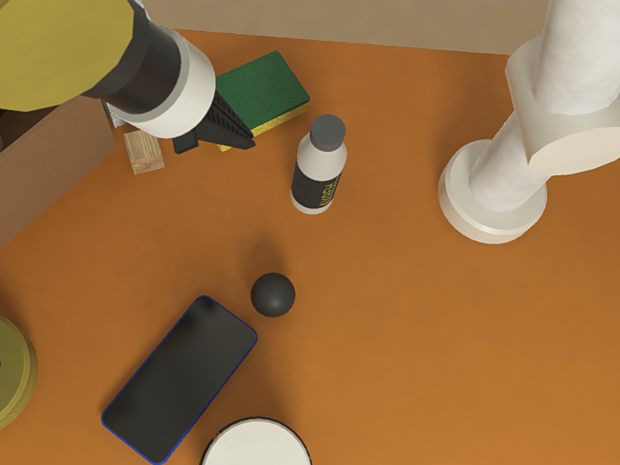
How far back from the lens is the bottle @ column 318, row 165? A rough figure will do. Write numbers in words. fifty-nine centimetres
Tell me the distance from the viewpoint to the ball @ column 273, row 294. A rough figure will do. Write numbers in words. sixty-one centimetres
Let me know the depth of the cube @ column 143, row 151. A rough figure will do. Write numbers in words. sixty-six centimetres
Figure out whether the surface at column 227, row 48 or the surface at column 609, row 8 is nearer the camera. the surface at column 609, row 8
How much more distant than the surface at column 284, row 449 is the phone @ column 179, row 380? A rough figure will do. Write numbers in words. eleven centimetres
